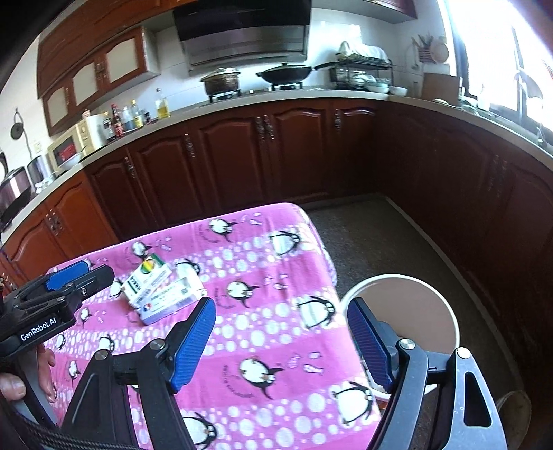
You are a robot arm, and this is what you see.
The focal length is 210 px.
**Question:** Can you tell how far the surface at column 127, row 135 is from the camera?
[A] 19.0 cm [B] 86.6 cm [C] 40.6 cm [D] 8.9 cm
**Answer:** B

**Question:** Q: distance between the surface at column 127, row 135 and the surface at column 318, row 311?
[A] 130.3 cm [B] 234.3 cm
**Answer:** A

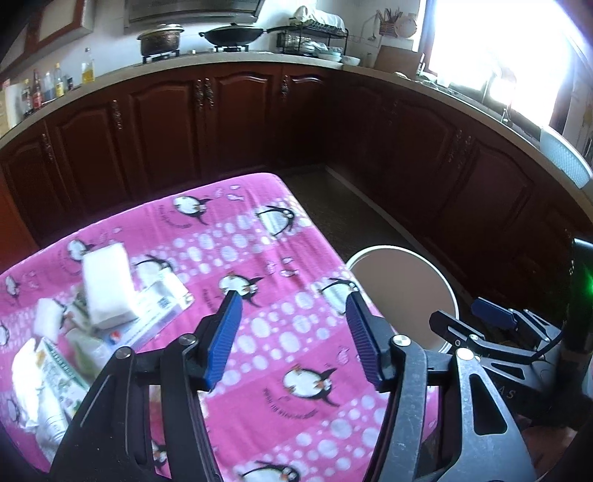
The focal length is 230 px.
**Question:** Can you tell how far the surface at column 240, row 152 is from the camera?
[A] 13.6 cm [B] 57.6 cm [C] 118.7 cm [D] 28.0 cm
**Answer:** C

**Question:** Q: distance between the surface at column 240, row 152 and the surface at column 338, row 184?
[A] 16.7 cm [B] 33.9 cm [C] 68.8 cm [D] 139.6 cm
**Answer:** C

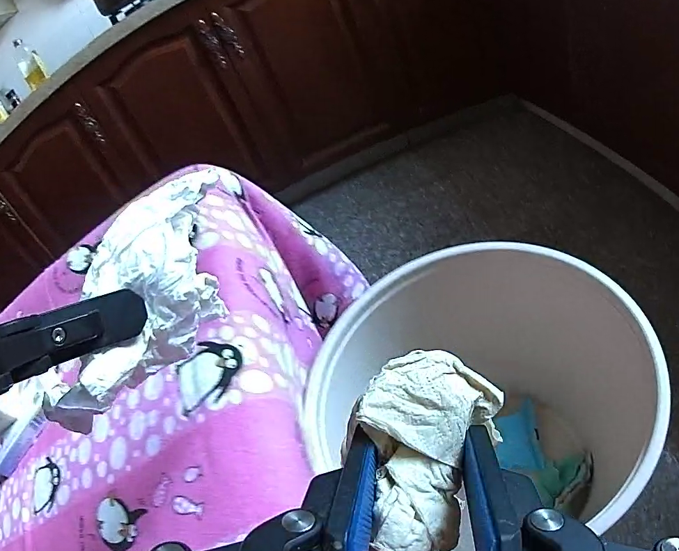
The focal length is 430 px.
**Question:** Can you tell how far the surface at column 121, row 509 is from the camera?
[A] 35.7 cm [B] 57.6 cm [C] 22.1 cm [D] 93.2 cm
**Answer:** C

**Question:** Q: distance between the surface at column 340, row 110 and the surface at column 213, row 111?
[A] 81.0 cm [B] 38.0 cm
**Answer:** B

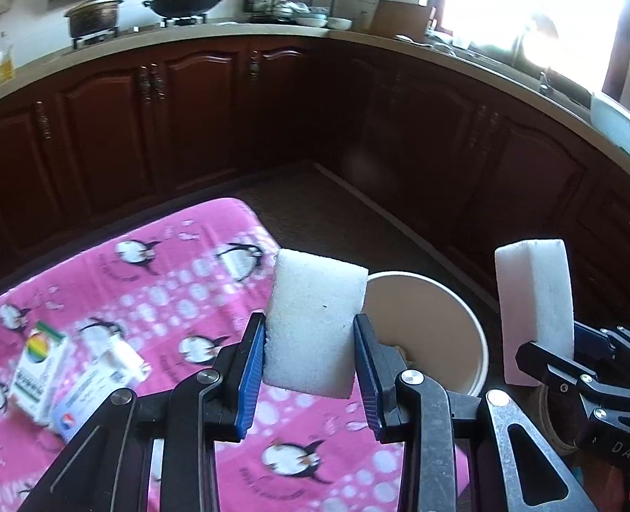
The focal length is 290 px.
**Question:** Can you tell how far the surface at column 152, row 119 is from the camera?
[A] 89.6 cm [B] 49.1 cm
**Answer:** A

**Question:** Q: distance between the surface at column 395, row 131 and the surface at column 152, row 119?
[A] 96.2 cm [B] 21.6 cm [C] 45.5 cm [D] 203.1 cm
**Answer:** A

